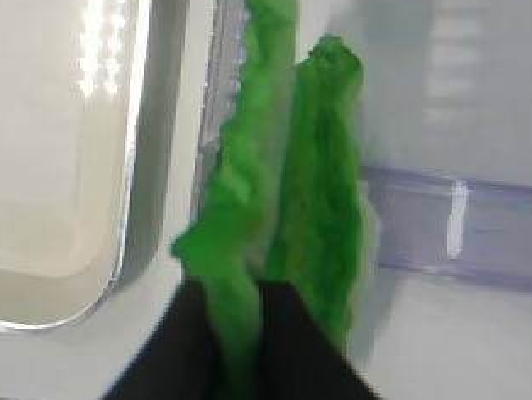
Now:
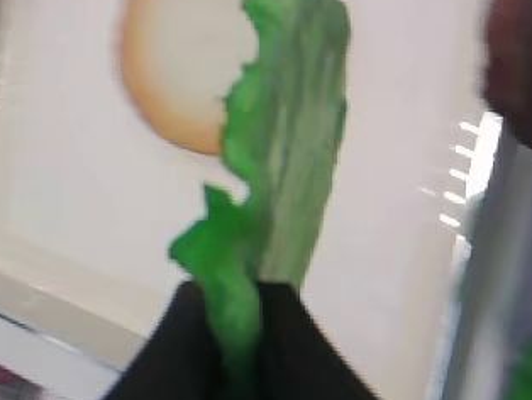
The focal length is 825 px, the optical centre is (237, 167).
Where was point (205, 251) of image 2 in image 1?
moved
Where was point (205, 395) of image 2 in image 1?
on the gripper
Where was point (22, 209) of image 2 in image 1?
out of view
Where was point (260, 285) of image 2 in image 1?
on the gripper
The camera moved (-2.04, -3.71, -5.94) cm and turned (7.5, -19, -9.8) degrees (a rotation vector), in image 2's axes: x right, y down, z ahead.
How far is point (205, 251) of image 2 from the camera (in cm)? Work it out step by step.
Same point in image 1: it moved, so can't triangulate
Estimated depth ≈ 11.3 cm
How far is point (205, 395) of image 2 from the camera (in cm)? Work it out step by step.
Same point in image 1: it moves with the camera, so can't triangulate
Estimated depth ≈ 8.8 cm
